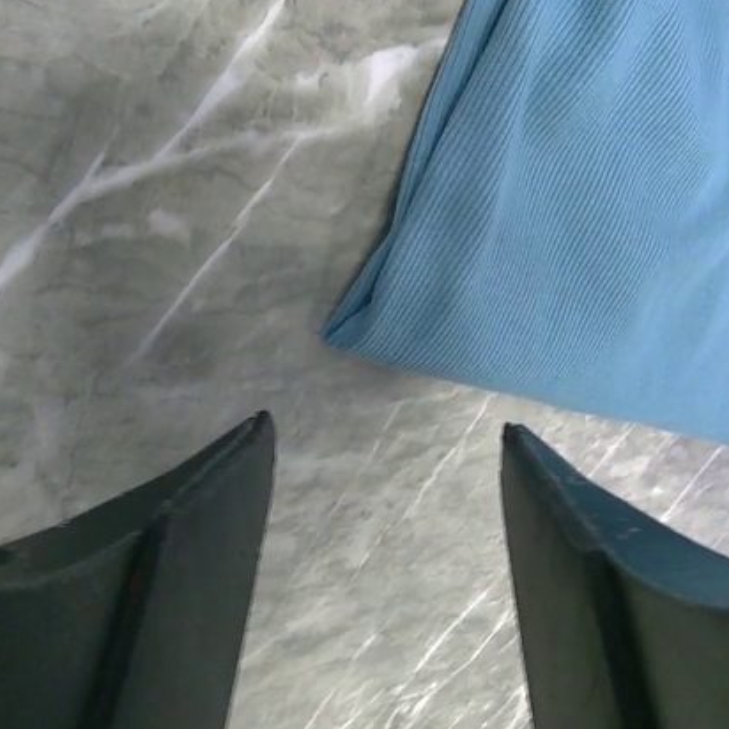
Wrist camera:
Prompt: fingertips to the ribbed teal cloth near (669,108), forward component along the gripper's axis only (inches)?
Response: 3.2

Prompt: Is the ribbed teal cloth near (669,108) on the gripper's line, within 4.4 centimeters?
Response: no

